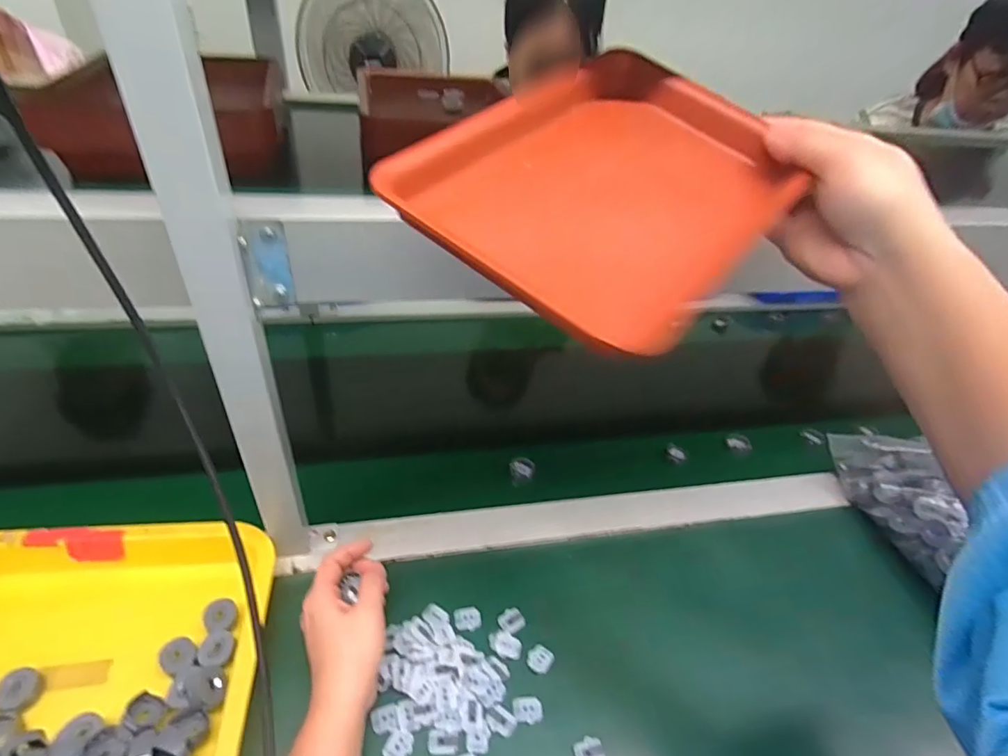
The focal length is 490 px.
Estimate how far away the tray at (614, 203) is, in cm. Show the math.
Endpoints: (425, 138), (671, 347)
True size: about 18.3 cm
Apparent size = sqrt((671 - 425)^2 + (347 - 138)^2) = 323 px
Depth = focal length * true size / apparent size = 490 * 18.3 / 323 = 27.8 cm
